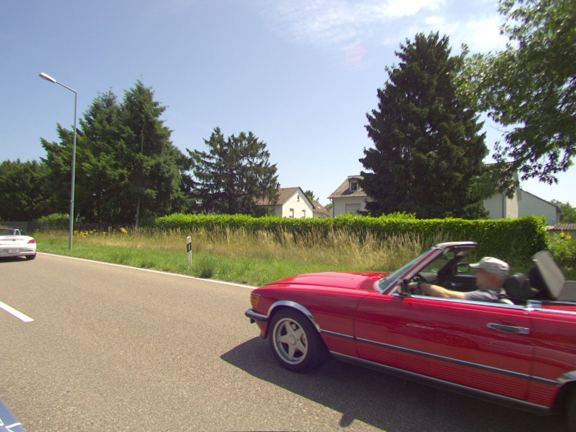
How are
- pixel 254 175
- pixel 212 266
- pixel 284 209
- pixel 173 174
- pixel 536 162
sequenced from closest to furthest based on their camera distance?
pixel 212 266 → pixel 536 162 → pixel 173 174 → pixel 254 175 → pixel 284 209

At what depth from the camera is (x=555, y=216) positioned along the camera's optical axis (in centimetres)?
5867

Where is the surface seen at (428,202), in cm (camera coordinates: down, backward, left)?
(-84, -2366, -902)

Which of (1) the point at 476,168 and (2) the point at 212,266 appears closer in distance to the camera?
(2) the point at 212,266

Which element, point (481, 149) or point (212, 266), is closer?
point (212, 266)

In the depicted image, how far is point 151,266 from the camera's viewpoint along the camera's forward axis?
11.6m

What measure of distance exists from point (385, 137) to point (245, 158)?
25617 mm

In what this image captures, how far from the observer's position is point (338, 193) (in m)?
51.5

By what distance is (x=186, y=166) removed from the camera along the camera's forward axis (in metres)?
47.7

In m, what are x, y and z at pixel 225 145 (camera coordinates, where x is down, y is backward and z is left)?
(-9.17, -47.56, 8.37)

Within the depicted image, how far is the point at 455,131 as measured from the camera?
918 inches

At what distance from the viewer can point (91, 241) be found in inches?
911

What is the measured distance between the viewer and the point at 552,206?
58958mm

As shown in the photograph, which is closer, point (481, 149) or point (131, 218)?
point (481, 149)

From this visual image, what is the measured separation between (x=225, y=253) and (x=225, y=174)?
34.8 meters

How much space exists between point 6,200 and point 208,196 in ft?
96.3

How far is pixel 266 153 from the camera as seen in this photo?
48.6m

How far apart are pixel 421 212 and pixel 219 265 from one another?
15971mm

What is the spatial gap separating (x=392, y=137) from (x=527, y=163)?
13.0 meters

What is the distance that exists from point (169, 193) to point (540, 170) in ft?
90.3

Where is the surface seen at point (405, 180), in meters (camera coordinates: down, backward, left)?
(-2.26, -23.85, -7.60)

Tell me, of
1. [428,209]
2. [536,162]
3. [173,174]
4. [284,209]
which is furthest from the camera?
[284,209]

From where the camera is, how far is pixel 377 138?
2659 cm
